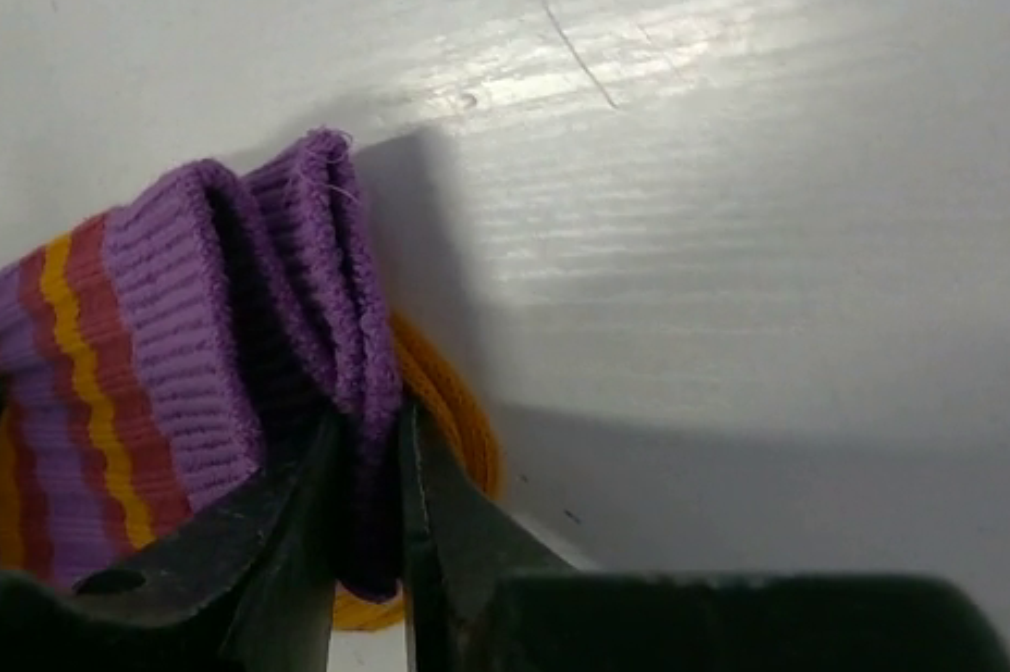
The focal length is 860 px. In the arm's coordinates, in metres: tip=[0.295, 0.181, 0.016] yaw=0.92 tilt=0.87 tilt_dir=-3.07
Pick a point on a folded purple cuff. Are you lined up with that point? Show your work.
Folded purple cuff: pixel (157, 305)
Spot straight below the gripper: (408, 411)
Error right in the image ≈ -0.033 m
Error up in the image ≈ 0.020 m
Image right, in the arm's axes = (cos(yaw), sin(yaw)) = (cos(0.92), sin(0.92)) = (0.606, 0.796)
Image up, in the arm's axes = (-sin(yaw), cos(yaw)) = (-0.796, 0.606)
Move = error right * image right + error up * image up = -0.033 * (0.606, 0.796) + 0.020 * (-0.796, 0.606) = (-0.036, -0.014) m
New position = tip + move = (0.295, 0.181) + (-0.036, -0.014) = (0.259, 0.167) m
Distance to move = sqrt((-0.036)^2 + (-0.014)^2) = 0.039 m
Lined up (within 0.02 m)? 0.039 >= 0.02, so no
